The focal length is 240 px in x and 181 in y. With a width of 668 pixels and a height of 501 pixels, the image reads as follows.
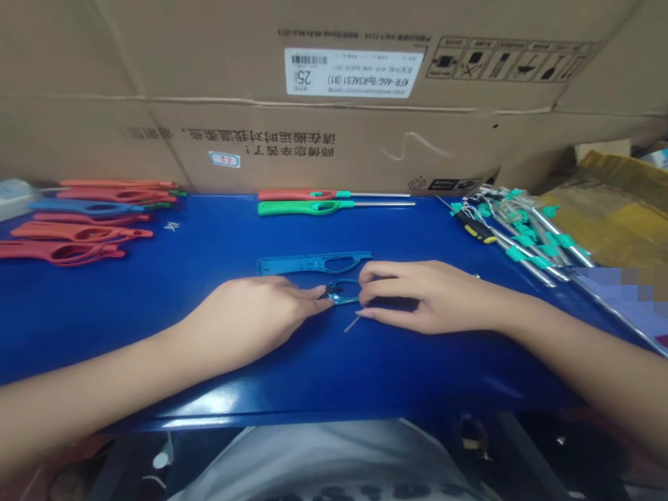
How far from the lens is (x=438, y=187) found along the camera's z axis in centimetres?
44.7

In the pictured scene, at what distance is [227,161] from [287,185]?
102 mm

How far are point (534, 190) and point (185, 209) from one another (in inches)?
25.23

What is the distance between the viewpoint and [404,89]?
28.7 centimetres

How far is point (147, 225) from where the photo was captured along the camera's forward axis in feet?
1.10

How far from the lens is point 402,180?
42.2cm

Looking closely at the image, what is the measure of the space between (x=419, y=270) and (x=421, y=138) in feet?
0.87

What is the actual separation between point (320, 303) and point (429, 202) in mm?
328

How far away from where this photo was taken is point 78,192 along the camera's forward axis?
0.33 m

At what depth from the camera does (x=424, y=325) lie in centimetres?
22.8

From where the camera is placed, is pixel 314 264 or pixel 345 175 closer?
pixel 314 264

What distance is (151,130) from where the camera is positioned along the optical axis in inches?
12.07

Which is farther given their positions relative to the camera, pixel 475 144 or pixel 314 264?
pixel 475 144

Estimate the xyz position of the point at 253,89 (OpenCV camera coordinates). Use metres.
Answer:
(-0.093, -0.244, 0.272)

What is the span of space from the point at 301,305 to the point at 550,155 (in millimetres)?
506

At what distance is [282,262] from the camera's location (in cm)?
31.0

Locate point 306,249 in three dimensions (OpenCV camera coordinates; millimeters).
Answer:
(-39, -2, 330)

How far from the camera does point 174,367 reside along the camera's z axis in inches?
6.22

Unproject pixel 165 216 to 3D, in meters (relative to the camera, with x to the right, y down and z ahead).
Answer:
(-0.260, -0.069, 0.354)

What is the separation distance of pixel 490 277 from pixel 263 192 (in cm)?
37.4
